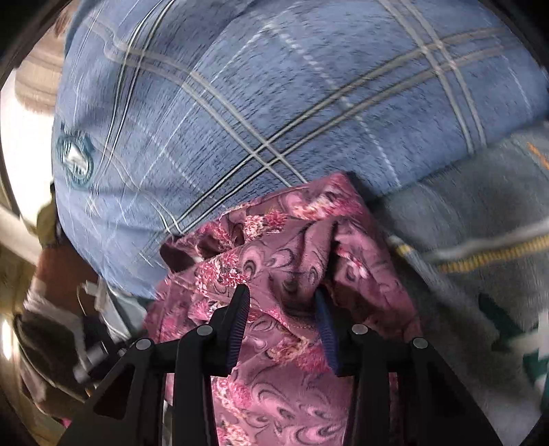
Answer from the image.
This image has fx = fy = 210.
- Between the surface at x=121, y=215 and the surface at x=319, y=190, which is nearer the lens?
- The surface at x=319, y=190.
- Between the surface at x=370, y=87 and the surface at x=242, y=176, which is nearer the lens?
- The surface at x=370, y=87.
- Between the surface at x=296, y=202 and the surface at x=380, y=70, which is nearer the lens?
- The surface at x=380, y=70.
- Estimate the true distance between the surface at x=242, y=176 and the surface at x=215, y=68.
- 9.5 centimeters.
- How far is the surface at x=215, y=68 from where the picture was taken?
- 11.1 centimeters.
- Please estimate how far the surface at x=380, y=70 lies from the surface at x=319, y=190.
- 9.7 centimeters.
- how far apart the surface at x=121, y=215 and the surface at x=370, y=87
- 34.7 centimeters.
